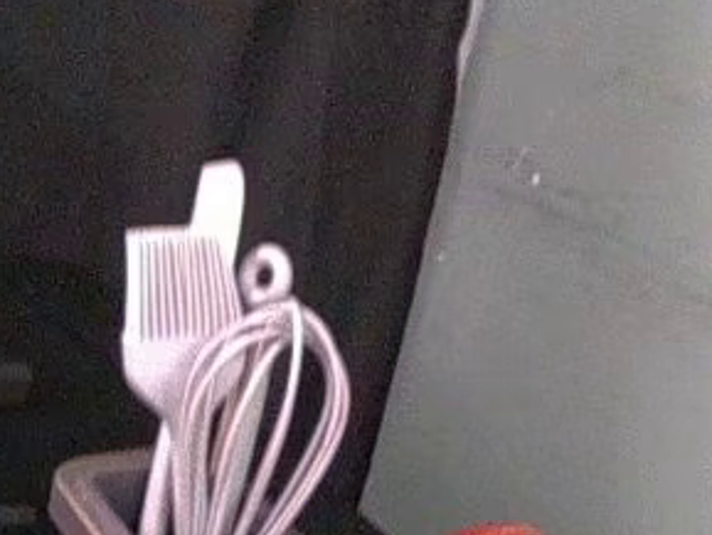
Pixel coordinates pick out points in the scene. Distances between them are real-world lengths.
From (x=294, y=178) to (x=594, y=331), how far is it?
32.4 cm

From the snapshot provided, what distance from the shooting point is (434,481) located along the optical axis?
1.008 m

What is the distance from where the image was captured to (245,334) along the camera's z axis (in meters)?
0.278

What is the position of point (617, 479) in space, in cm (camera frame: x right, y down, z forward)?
(23.1, 18.8, 83.4)

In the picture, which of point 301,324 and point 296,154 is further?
point 296,154

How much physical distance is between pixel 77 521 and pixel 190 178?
661 mm

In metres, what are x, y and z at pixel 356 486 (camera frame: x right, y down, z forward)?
(0.001, 0.247, 1.089)

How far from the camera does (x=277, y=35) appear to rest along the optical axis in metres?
0.912

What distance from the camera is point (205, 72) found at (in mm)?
899

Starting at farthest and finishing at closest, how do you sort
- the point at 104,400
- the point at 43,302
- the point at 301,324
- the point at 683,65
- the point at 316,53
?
the point at 316,53 → the point at 43,302 → the point at 683,65 → the point at 104,400 → the point at 301,324

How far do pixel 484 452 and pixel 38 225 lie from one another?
1.532 feet

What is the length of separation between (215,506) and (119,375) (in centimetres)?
46.7

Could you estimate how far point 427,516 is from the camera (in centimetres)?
101.6

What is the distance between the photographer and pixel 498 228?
3.057 ft

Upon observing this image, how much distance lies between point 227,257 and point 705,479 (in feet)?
1.942

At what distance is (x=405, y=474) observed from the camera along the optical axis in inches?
40.98

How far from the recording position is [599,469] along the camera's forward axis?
2.781ft

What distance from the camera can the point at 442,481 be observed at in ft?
3.276

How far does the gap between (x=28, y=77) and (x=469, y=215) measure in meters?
0.414

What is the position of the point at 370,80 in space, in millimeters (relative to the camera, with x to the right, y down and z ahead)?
(16, -177, 934)

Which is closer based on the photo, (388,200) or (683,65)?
(683,65)

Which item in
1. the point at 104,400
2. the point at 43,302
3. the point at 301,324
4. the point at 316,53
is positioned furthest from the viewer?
the point at 316,53

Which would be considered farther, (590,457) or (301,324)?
(590,457)
